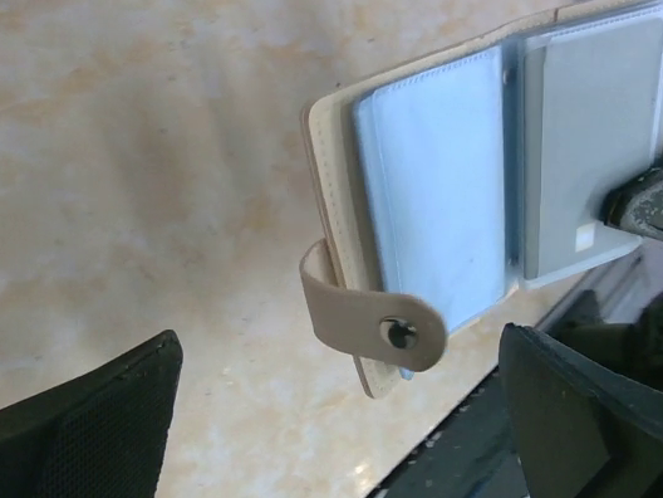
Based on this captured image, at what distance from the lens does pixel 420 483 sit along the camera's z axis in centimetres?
35.0

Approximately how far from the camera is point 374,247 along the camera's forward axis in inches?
6.17

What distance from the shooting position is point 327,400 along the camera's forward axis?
0.303m

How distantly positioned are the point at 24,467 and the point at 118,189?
0.569 ft

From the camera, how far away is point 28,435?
2.99 inches

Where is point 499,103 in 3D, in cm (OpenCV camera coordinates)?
(5.2, -4.5, 16.8)

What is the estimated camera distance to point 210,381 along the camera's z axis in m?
0.252

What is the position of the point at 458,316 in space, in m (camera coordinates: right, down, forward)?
(0.044, 0.023, 0.186)

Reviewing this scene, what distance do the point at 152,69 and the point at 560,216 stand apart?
18.5 cm

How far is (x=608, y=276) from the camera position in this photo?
63.1 cm

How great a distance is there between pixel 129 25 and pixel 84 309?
0.125 meters

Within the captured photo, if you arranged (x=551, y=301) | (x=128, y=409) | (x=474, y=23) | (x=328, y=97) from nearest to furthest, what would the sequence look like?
(x=128, y=409)
(x=328, y=97)
(x=474, y=23)
(x=551, y=301)

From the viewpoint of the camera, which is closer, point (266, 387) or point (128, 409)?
point (128, 409)

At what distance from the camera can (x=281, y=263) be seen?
11.41 inches

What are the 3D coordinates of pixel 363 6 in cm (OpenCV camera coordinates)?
(2.1, -15.8, 35.9)

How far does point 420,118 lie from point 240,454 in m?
0.186

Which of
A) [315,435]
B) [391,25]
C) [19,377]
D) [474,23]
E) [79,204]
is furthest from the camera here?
[474,23]

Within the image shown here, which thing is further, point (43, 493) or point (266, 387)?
point (266, 387)

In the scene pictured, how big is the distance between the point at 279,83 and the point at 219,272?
0.111m

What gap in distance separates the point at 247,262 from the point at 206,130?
0.067 m

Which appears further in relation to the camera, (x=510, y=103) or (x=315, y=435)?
(x=315, y=435)

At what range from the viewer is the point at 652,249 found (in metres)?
0.738

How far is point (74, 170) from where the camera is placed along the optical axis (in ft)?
0.719
